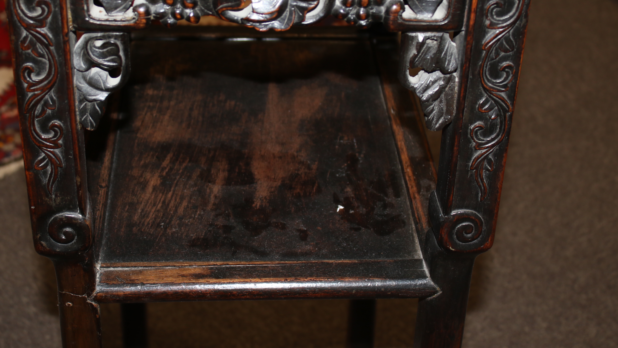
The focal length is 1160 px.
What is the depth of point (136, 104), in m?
1.27
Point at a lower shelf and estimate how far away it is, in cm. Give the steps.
Location: (261, 173)
Opposite edges: (90, 185), (432, 171)
Apparent size = sqrt((432 - 90)^2 + (185 - 171)^2) = 342 px
Physical size ≈ 33.6 cm
Depth = focal length * physical size / apparent size = 1160 * 33.6 / 342 = 114.0 cm
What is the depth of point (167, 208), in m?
1.09
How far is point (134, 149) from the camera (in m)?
1.18
